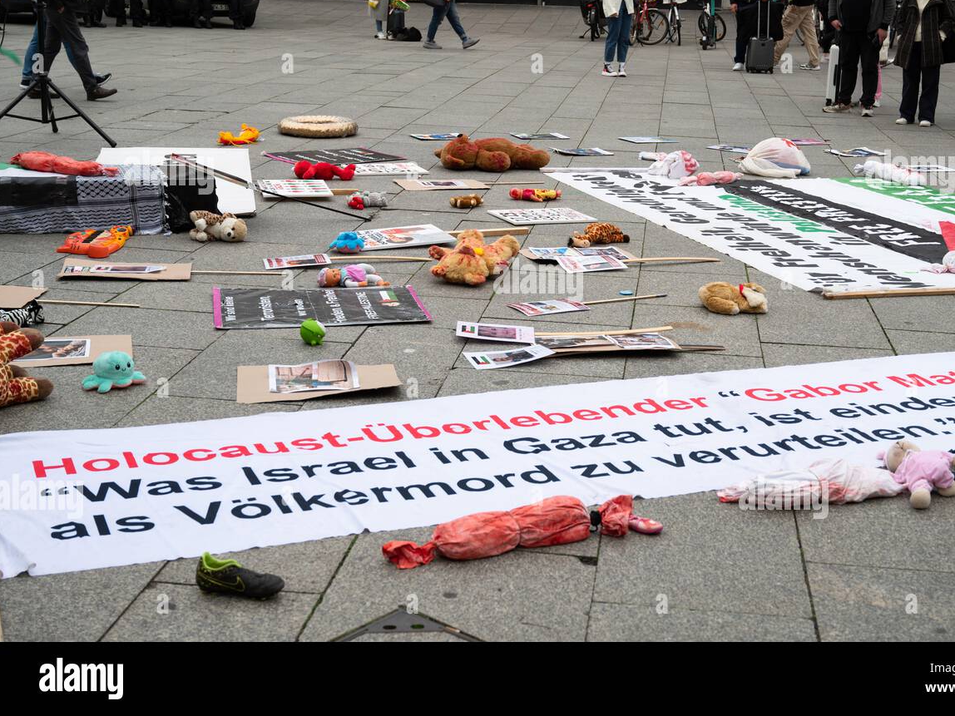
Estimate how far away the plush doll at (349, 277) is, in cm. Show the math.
Edges: (319, 285), (389, 282)
Actual size ≈ 36.3 cm
Apparent size = √((389 − 319)² + (285 − 282)²) = 70 px
Focal length ≈ 1080 px
Distance = focal length × actual size / apparent size = 1080 × 36.3 / 70 = 560.1 cm
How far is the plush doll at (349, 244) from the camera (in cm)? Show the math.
Edges: (329, 246), (364, 246)
Actual size ≈ 20.3 cm
Apparent size = 364 − 329 = 35 px
Distance = focal length × actual size / apparent size = 1080 × 20.3 / 35 = 626.4 cm
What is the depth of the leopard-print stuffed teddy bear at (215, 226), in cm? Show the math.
Edges: (189, 231), (247, 231)
Actual size ≈ 33.9 cm
Apparent size = 247 − 189 = 58 px
Distance = focal length × actual size / apparent size = 1080 × 33.9 / 58 = 631.2 cm
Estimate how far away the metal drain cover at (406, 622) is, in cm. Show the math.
Edges: (329, 640), (481, 639)
Actual size ≈ 37.7 cm
Apparent size = √((481 − 329)² + (640 − 639)²) = 152 px
Distance = focal length × actual size / apparent size = 1080 × 37.7 / 152 = 267.9 cm
